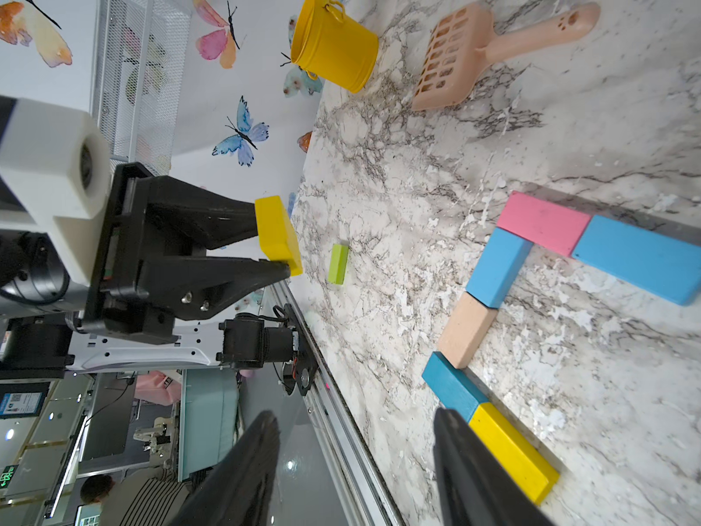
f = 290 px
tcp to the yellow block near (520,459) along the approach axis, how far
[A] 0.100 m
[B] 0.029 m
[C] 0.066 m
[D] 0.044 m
C
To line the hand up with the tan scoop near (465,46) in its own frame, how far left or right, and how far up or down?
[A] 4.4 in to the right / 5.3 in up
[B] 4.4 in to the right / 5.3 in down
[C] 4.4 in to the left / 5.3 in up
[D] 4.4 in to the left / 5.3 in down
A
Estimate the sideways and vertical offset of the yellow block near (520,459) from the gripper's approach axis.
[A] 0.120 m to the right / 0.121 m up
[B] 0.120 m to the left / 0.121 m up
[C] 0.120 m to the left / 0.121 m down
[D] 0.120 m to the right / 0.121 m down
D
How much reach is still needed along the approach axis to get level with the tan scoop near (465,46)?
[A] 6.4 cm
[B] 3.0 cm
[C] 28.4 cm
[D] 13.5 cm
C
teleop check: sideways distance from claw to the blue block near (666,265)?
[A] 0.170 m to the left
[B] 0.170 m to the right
B
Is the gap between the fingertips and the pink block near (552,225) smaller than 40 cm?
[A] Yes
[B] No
A
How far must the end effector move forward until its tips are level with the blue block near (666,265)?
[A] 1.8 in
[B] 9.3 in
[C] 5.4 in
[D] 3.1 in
D
